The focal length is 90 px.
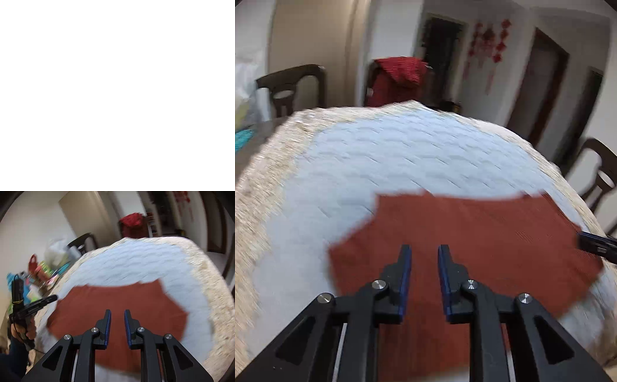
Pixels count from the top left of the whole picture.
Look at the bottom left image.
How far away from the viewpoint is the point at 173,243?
0.331m

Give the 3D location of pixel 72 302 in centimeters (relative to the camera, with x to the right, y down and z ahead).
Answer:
(-14.5, 4.0, 26.9)

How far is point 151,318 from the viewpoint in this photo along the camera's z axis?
0.494 feet

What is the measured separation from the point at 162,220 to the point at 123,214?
238.6 centimetres

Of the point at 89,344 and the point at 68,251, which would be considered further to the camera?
the point at 68,251

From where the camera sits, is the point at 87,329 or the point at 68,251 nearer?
the point at 87,329

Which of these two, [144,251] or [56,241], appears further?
[56,241]

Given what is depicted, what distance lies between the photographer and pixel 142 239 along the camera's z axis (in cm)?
45.2

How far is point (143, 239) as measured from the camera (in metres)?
0.446

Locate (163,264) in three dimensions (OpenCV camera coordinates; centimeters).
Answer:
(14.8, -7.9, 25.2)

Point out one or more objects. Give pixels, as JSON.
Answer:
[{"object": "dark blue sleeve", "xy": [13, 355]}, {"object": "black cable", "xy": [14, 325]}]

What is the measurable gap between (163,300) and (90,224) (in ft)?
4.151

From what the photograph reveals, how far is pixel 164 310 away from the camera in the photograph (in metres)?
0.150

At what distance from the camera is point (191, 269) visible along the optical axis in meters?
0.191

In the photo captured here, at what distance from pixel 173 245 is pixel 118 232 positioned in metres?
0.926

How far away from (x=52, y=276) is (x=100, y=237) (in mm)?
800

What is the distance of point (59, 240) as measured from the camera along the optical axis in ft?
2.359

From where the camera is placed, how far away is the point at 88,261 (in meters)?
0.514
